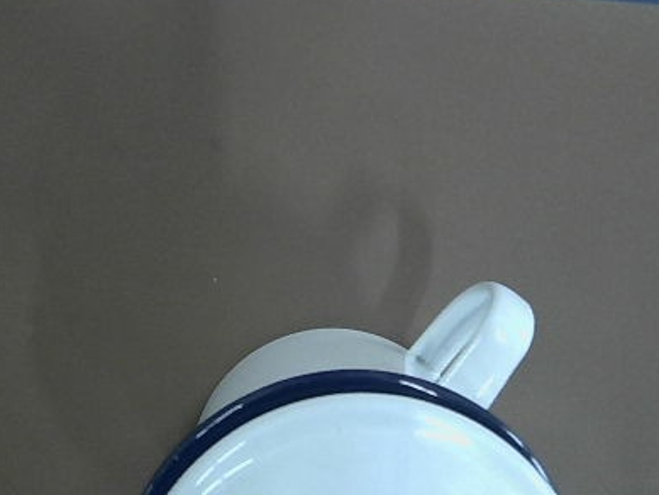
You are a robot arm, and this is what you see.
shallower of the point at (270, 31) and the point at (244, 470) = point at (244, 470)
camera range to the point at (4, 221) (inches) = 11
the point at (341, 5) distance from lens (inches) = 11
the point at (278, 433) distance from lens (inches) = 7
